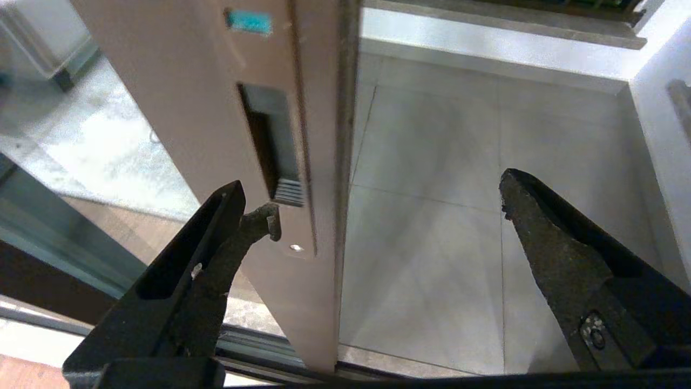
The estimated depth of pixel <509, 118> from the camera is one hundred forty-six centimetres.
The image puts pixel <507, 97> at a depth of one hundred fifty-one centimetres.
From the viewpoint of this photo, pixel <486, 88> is one hundred fifty-three centimetres away.
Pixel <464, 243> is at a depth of one hundred twenty-one centimetres.
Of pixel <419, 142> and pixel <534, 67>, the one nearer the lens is pixel <419, 142>.
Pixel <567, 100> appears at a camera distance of one hundred fifty-one centimetres.
